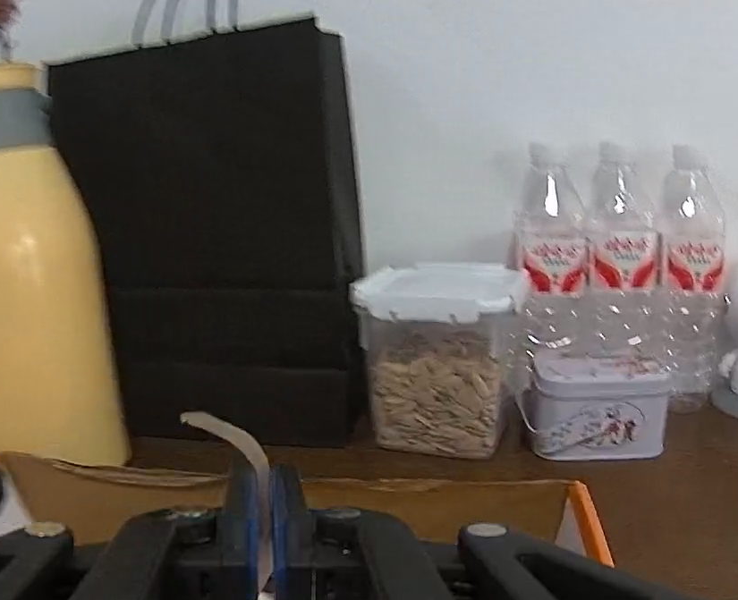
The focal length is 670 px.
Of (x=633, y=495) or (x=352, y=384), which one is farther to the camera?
(x=352, y=384)

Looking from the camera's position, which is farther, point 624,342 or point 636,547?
point 624,342

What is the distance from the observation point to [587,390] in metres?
0.460

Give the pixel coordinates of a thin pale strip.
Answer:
[262, 465]

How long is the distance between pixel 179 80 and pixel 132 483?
31.0cm

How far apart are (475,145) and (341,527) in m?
0.502

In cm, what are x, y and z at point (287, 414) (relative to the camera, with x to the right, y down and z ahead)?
(-6.3, 9.0, 51.5)

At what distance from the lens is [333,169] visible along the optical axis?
1.542 feet

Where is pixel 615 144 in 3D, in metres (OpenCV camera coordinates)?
(0.210, -0.129, 0.522)

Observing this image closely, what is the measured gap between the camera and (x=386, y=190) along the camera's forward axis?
1.907 ft

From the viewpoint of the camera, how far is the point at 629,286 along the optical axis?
1.695 ft

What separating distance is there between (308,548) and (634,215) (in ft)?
1.649

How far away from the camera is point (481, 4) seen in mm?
530

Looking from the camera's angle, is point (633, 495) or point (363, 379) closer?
point (633, 495)

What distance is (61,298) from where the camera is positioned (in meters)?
0.412

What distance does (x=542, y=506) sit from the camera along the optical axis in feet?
1.004

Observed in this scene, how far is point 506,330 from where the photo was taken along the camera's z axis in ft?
1.524

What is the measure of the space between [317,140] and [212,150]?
85 mm
